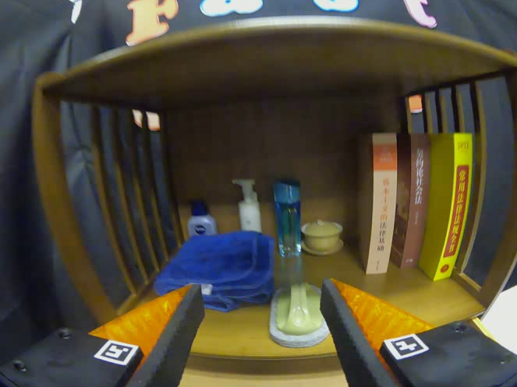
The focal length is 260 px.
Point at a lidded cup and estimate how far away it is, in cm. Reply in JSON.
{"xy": [322, 236], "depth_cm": 54.0}
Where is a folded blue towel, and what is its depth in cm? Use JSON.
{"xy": [222, 267], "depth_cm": 42.1}
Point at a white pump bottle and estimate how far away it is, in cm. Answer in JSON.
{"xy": [249, 205], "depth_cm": 60.3}
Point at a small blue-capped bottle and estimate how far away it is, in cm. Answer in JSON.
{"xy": [202, 218], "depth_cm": 61.0}
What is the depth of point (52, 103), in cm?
23.3
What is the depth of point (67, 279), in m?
0.813
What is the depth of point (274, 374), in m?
0.243
